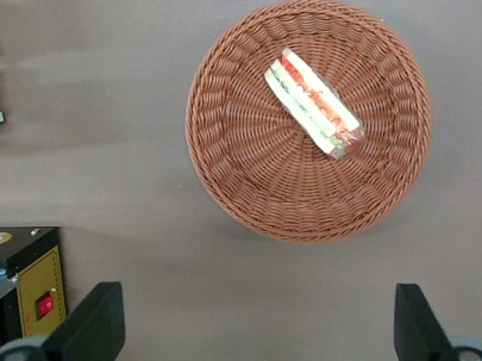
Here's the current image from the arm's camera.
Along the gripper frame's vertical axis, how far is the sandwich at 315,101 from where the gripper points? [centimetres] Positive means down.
-3.9
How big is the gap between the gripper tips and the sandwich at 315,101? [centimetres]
35.6
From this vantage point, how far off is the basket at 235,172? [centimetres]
59.9
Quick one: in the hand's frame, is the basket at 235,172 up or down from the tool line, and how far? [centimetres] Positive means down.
5.9
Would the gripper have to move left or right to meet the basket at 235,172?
left
